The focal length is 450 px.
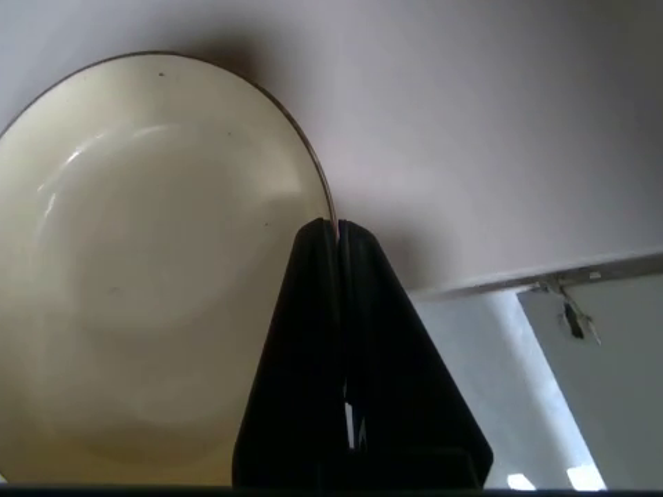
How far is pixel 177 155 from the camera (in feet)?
0.552

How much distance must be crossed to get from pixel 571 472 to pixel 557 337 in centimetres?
22.0

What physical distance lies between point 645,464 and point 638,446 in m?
0.012

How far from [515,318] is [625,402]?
0.211 m

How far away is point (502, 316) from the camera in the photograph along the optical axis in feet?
1.759

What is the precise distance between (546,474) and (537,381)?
0.326 ft

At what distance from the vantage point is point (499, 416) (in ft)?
1.723

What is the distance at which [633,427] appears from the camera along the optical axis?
12.85 inches

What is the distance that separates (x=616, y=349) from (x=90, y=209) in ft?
1.082

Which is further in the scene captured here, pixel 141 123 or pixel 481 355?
pixel 481 355

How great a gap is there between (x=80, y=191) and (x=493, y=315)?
1.565 feet

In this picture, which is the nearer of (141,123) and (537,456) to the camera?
(141,123)

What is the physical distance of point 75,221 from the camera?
0.169 m

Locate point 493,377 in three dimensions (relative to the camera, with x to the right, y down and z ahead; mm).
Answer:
(185, 148, 530)

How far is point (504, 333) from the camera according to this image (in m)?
0.533

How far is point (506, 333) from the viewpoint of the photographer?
0.533m

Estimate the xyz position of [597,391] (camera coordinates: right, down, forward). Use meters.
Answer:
(0.204, 0.110, 0.359)

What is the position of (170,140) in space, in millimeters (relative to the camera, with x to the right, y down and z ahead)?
(-62, -42, 168)

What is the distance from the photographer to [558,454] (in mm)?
511

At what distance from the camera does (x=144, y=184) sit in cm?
17.0
